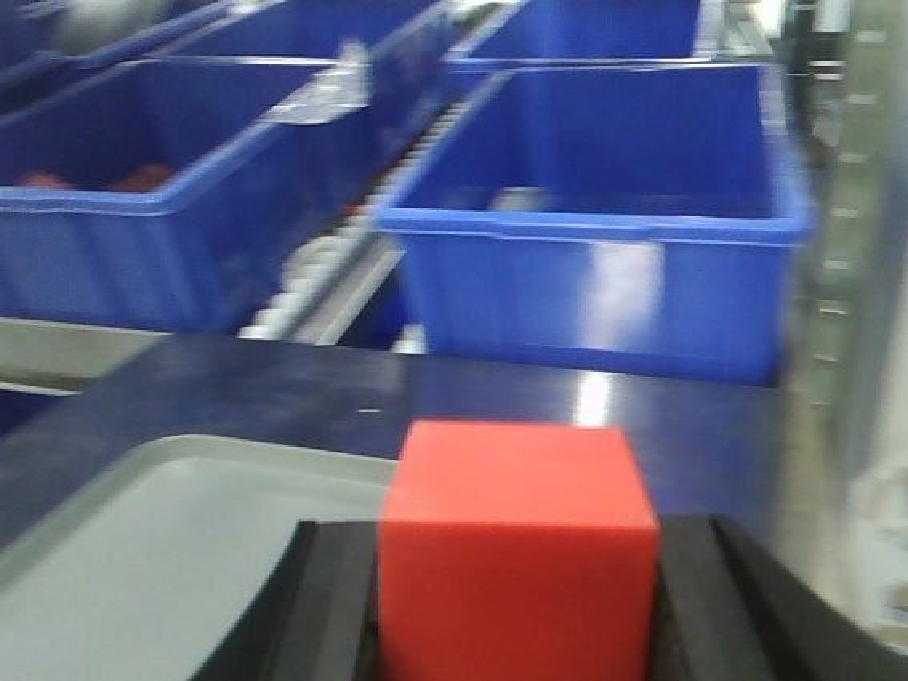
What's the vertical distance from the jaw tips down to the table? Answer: The tips are 247 mm up.
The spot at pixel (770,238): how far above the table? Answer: Its height is 127 mm.
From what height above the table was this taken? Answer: It's 329 mm up.
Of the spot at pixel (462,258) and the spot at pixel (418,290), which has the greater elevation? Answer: It's the spot at pixel (462,258).
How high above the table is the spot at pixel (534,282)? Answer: It's 77 mm up.
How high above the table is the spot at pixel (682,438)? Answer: It's 0 mm up.
